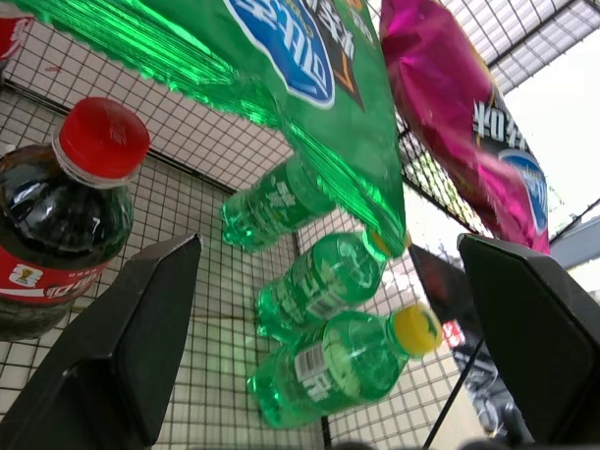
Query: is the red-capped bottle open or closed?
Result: closed, cap on
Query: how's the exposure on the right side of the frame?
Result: It's very bright and washed out toward the upper right.
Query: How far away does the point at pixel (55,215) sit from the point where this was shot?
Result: 6.1 in.
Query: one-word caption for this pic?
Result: Snacks
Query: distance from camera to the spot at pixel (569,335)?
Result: 2.6 in.
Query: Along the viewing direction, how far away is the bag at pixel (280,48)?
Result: 4.5 in.
